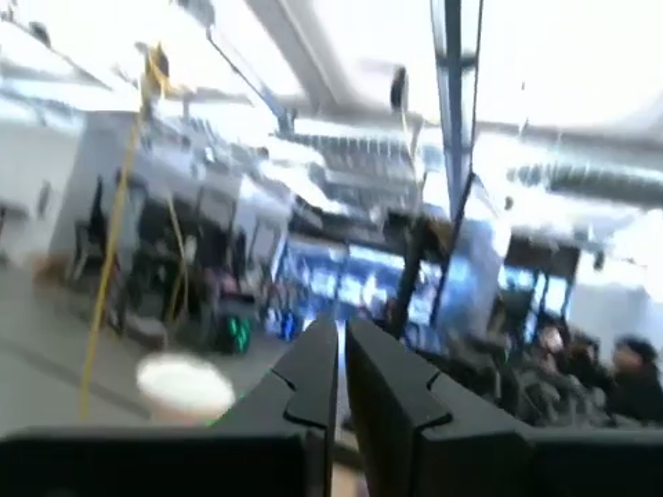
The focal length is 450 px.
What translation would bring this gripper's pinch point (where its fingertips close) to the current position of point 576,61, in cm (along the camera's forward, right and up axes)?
(305.4, 165.7, 129.3)

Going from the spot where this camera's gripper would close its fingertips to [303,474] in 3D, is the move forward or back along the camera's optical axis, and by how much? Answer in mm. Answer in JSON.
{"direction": "back", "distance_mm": 73}

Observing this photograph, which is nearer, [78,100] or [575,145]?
[575,145]

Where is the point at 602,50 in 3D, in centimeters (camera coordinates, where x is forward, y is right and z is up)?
(305.4, 176.6, 129.5)

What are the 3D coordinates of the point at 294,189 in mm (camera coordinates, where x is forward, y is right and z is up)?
(4773, -398, 626)

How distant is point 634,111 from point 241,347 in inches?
149.23

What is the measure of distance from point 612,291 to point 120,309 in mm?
4731

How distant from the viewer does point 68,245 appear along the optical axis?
184.26 inches

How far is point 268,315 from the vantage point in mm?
4640

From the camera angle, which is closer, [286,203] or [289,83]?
[289,83]

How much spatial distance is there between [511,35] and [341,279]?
2625 mm

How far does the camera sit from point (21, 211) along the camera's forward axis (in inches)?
182.15

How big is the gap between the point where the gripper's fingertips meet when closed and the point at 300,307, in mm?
4596

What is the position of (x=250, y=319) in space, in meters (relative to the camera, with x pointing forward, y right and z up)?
(4.465, -0.820, -0.717)

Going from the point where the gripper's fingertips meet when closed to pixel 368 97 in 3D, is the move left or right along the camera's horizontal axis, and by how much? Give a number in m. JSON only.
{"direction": "right", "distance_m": 0.304}

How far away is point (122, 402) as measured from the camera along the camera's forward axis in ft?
8.947

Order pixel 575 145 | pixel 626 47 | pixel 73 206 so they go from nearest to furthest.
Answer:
pixel 626 47 < pixel 575 145 < pixel 73 206

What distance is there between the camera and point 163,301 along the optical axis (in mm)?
4325

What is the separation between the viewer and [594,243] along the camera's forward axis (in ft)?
14.672

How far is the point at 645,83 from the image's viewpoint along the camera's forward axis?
3221 millimetres

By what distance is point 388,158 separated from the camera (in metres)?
4.374

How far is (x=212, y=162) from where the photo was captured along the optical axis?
458.1 centimetres

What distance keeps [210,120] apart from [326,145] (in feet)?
3.836

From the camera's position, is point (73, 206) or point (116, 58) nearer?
point (116, 58)

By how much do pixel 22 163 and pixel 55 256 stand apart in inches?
42.72

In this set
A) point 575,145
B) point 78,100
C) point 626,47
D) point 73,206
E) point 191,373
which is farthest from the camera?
point 73,206

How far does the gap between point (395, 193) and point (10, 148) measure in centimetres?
422.0
